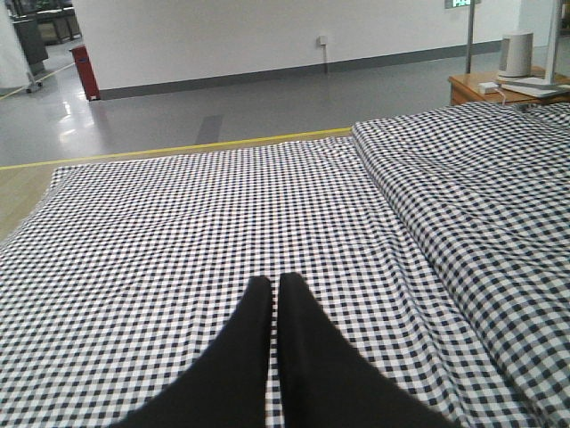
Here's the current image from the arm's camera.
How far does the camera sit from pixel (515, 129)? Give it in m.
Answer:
Somewhere near 1.128 m.
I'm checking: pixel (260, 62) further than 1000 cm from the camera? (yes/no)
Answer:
no
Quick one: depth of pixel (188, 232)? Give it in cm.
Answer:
Roughly 103.0 cm.
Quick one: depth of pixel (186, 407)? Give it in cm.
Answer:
About 6.3 cm.
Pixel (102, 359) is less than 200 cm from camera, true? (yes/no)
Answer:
yes
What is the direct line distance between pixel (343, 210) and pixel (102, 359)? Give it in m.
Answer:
I'd say 0.592 m.
